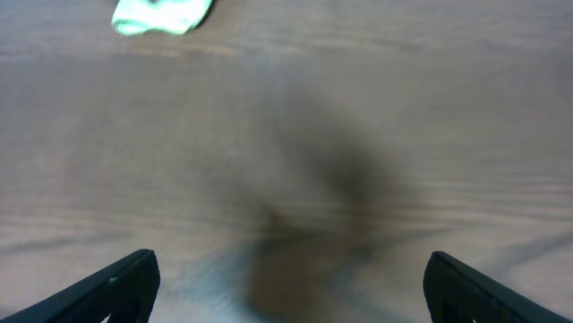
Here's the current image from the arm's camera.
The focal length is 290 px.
> Which way and how far, horizontally and vertically, to line the fingers up with the cloth near (170, 16)?
1. right by 122 mm, up by 76 mm 2. left by 122 mm, up by 76 mm 3. right by 122 mm, down by 76 mm 4. left by 122 mm, down by 76 mm
2. left by 122 mm, up by 76 mm
> How much farther forward along the gripper's axis is the cloth near (170, 16) than the fingertips?
1. 141 mm 2. 262 mm
2. 262 mm
